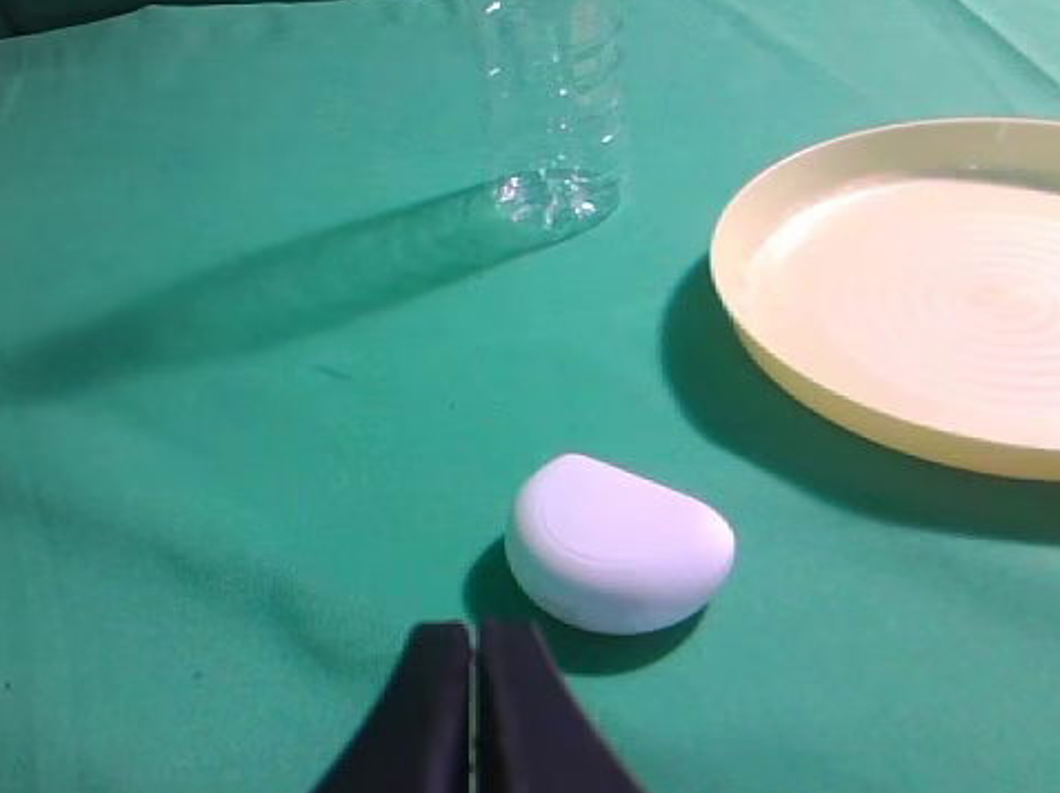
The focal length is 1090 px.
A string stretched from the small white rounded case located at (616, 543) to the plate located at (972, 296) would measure 17.3 cm.
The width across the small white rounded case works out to 5.5 cm.
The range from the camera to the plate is 36.1 cm.
